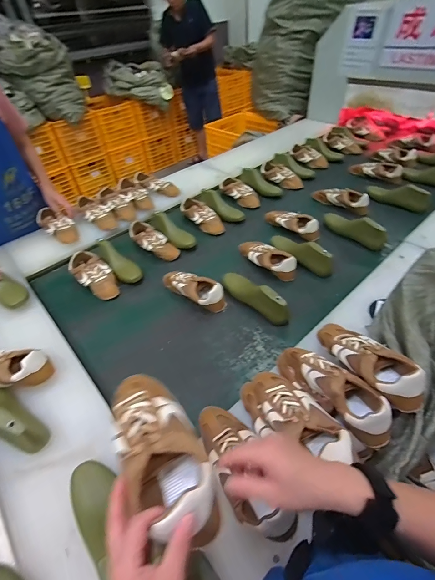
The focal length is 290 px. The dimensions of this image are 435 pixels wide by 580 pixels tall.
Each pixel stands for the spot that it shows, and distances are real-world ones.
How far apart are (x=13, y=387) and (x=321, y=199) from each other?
4.102 feet

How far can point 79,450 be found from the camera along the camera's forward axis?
0.59 metres

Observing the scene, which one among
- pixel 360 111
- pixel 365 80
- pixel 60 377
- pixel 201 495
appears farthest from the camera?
pixel 360 111

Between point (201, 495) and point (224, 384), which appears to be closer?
point (201, 495)

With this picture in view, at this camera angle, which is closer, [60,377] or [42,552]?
[42,552]

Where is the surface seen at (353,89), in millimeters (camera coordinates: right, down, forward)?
(860, -1269, 1830)

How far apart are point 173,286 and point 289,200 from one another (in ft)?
2.40

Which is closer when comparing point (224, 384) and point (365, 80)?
point (224, 384)

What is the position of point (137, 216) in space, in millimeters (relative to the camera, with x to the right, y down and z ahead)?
(-337, -306, 1211)

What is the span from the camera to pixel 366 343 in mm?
591

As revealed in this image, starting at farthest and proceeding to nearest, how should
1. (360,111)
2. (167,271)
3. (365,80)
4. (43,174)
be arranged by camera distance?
(360,111), (365,80), (43,174), (167,271)

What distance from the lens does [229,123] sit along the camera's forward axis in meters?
2.17

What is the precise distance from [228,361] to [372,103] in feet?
6.49

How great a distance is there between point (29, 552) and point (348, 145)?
6.597 ft

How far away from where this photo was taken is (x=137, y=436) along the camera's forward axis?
1.173ft

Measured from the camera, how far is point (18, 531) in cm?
49.2

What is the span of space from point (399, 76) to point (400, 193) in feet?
2.72

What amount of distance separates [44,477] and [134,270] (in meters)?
0.61

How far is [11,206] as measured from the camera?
1.08m

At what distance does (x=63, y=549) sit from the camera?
0.48 meters

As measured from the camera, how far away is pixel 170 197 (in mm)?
1301

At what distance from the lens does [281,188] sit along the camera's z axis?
4.387 ft

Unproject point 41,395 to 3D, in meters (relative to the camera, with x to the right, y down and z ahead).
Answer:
(-0.400, 0.239, 0.656)
